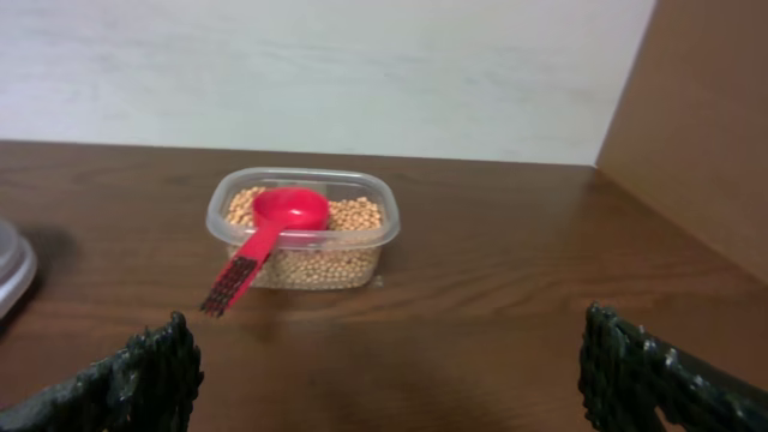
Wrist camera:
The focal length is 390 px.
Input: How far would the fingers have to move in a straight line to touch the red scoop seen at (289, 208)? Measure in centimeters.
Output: Approximately 26.4 centimeters.
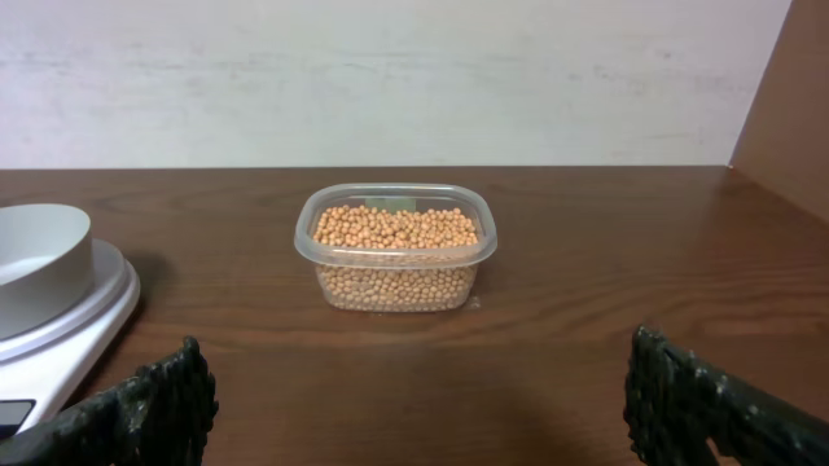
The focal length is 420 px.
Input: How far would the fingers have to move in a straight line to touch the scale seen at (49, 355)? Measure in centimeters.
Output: Approximately 30.6 centimeters.
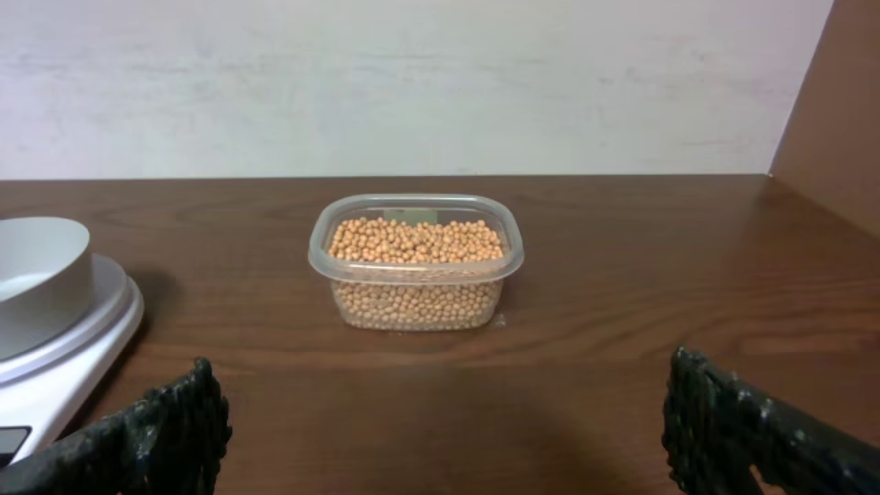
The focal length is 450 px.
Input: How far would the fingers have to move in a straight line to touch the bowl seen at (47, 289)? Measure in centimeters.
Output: Approximately 28.2 centimeters.
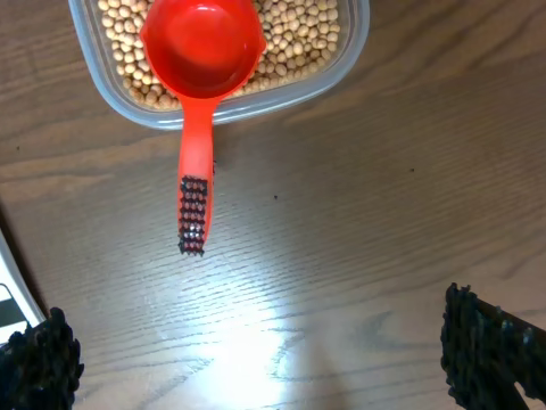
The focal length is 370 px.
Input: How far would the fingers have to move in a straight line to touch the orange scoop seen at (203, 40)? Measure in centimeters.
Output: Approximately 17.7 centimeters.
